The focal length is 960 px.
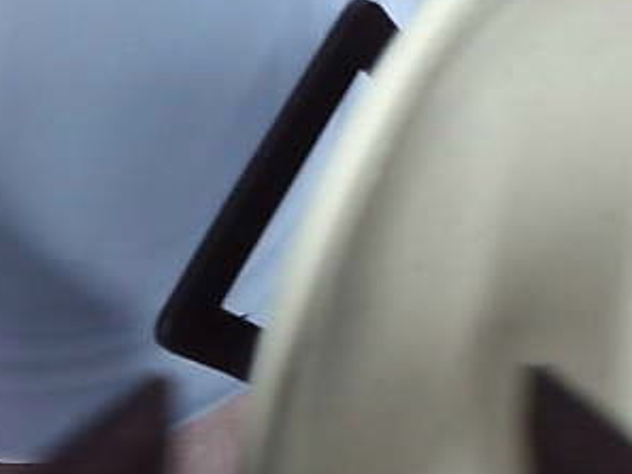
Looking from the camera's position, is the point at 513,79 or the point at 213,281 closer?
the point at 513,79

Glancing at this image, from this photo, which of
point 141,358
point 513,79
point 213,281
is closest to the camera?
point 513,79

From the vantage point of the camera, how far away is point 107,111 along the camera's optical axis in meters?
0.261

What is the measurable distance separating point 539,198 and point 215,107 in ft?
0.497

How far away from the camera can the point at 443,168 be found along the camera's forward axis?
0.121 m

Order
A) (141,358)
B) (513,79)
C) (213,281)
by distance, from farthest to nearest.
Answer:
(141,358) > (213,281) > (513,79)

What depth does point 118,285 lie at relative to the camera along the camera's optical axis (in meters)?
0.276

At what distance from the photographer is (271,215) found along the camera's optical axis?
257 millimetres

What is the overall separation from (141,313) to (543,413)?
18.4cm

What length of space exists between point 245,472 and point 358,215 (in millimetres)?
28

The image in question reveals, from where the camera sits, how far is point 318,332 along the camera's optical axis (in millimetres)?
105

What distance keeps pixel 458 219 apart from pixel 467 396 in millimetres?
29

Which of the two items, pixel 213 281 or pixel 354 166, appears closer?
pixel 354 166

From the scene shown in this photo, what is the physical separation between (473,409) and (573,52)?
5.4cm

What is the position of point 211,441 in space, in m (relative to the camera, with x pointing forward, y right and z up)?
(0.317, -0.034, -0.066)

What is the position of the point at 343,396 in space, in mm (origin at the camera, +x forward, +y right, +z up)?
(119, 3, -20)

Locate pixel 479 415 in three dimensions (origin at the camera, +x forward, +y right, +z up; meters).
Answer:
(0.145, 0.024, -0.026)

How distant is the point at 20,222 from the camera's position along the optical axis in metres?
0.256

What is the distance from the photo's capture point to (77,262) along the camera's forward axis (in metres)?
0.268

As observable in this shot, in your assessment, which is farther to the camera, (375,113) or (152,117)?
(152,117)

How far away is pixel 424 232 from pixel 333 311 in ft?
0.067

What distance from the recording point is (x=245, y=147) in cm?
27.9

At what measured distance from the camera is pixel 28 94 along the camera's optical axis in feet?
0.816
